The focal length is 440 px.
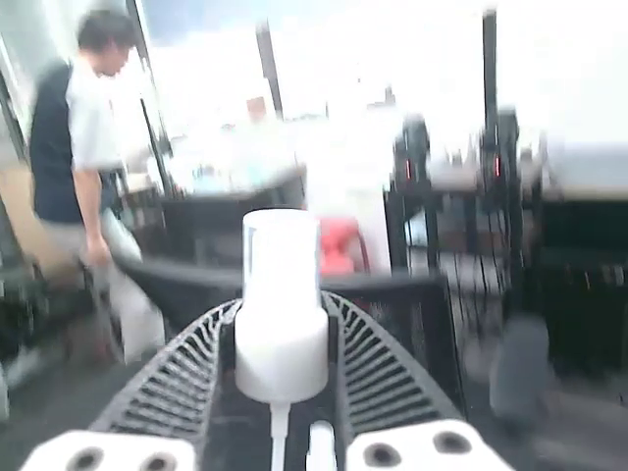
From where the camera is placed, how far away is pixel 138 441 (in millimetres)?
75

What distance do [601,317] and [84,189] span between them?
62.12 inches

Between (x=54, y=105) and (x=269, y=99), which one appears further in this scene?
(x=269, y=99)

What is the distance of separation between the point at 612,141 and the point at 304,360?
5.562ft

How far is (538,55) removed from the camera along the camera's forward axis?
59.55 inches

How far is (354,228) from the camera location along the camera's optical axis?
6.367 ft

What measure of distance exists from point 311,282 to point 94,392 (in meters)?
0.644

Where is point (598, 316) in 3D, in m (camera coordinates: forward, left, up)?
(1.296, -0.842, -0.250)

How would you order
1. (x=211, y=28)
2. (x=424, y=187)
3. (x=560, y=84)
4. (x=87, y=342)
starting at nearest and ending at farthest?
1. (x=424, y=187)
2. (x=560, y=84)
3. (x=87, y=342)
4. (x=211, y=28)

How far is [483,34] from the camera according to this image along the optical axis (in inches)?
63.82

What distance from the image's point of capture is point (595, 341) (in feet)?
4.310

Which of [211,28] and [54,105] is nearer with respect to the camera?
[54,105]

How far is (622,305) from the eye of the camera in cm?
126.3

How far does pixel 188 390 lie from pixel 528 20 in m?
1.770

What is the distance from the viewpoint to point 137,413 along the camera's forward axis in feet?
0.275

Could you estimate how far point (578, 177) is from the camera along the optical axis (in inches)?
50.82

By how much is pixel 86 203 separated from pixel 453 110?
1.353m

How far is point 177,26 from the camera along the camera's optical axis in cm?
244.0

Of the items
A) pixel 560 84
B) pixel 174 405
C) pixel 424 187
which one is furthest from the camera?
pixel 560 84

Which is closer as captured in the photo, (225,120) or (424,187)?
(424,187)

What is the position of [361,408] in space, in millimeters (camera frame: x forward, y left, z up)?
(88, -10, -35)

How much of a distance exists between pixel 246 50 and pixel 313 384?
2367mm

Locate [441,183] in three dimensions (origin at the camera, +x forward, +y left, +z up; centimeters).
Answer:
(121.0, -36.1, 12.9)
